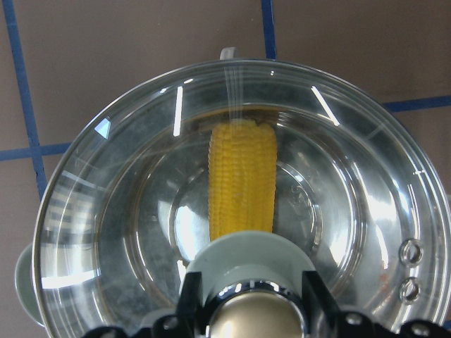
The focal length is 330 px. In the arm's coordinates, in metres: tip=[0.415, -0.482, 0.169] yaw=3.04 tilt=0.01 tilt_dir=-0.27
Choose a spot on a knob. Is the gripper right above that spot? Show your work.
Knob: at (256, 318)
Going straight down, the gripper lands at: (251, 289)
Offset right in the image: about 0.001 m
Offset up in the image: about 0.001 m
Image right, in the arm's axes = (cos(yaw), sin(yaw)) = (cos(3.04), sin(3.04)) = (-0.995, 0.101)
Image up, in the arm's axes = (-sin(yaw), cos(yaw)) = (-0.101, -0.995)
Move = offset right * image right + offset up * image up = 0.001 * (-0.995, 0.101) + 0.001 * (-0.101, -0.995) = (-0.001, -0.001) m
Goal = tip + move = (0.415, -0.482) + (-0.001, -0.001) = (0.414, -0.483) m
Length of the move = sqrt((-0.001)^2 + (-0.001)^2) = 0.001 m
Lined up (within 0.02 m)? 0.001 < 0.02, so yes
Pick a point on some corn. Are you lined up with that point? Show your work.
Corn: at (242, 175)
Going straight down, the gripper lands at: (251, 289)
Offset right in the image: about -0.002 m
Offset up in the image: about 0.047 m
Image right, in the arm's axes = (cos(yaw), sin(yaw)) = (cos(3.04), sin(3.04)) = (-0.995, 0.101)
Image up, in the arm's axes = (-sin(yaw), cos(yaw)) = (-0.101, -0.995)
Move = offset right * image right + offset up * image up = -0.002 * (-0.995, 0.101) + 0.047 * (-0.101, -0.995) = (-0.003, -0.047) m
Goal = tip + move = (0.415, -0.482) + (-0.003, -0.047) = (0.412, -0.529) m
Length of the move = sqrt((-0.003)^2 + (-0.047)^2) = 0.047 m
Lined up (within 0.02 m)? 0.047 >= 0.02, so no
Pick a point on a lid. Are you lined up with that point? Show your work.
Lid: at (127, 212)
Going straight down, the gripper lands at: (251, 289)
Offset right in the image: about -0.088 m
Offset up in the image: about 0.020 m
Image right, in the arm's axes = (cos(yaw), sin(yaw)) = (cos(3.04), sin(3.04)) = (-0.995, 0.101)
Image up, in the arm's axes = (-sin(yaw), cos(yaw)) = (-0.101, -0.995)
Move = offset right * image right + offset up * image up = -0.088 * (-0.995, 0.101) + 0.020 * (-0.101, -0.995) = (0.086, -0.029) m
Goal = tip + move = (0.415, -0.482) + (0.086, -0.029) = (0.501, -0.511) m
Length of the move = sqrt(0.086^2 + (-0.029)^2) = 0.091 m
Lined up (within 0.02 m)? 0.091 >= 0.02, so no
